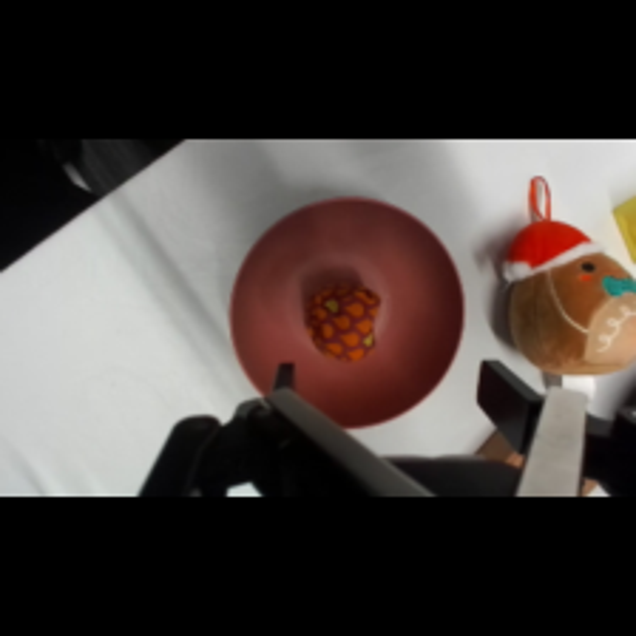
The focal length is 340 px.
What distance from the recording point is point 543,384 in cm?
33.5

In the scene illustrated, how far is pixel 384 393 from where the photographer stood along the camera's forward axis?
293 millimetres

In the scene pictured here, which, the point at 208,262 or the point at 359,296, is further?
the point at 208,262

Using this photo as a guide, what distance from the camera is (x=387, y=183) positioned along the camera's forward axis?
29.1 cm

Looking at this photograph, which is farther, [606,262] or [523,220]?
[523,220]

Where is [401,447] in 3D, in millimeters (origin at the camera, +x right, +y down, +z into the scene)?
(83, 126, 345)

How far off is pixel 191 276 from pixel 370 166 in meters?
0.18

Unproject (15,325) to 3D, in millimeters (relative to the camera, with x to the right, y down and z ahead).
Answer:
(-271, 2, 306)

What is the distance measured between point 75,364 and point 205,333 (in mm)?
124

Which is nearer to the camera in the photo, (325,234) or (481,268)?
(325,234)

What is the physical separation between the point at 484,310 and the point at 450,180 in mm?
120

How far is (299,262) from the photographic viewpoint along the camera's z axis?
0.978 feet

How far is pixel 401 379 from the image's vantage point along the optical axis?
293 mm

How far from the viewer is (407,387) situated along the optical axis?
285 millimetres

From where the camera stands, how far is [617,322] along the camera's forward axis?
0.24 meters

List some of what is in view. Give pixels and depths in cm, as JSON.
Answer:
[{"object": "pink bowl", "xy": [276, 291], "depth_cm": 29.9}, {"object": "red ball", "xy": [344, 322], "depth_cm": 26.6}]

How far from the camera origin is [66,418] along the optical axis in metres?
0.33

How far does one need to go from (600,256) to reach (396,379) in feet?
0.59
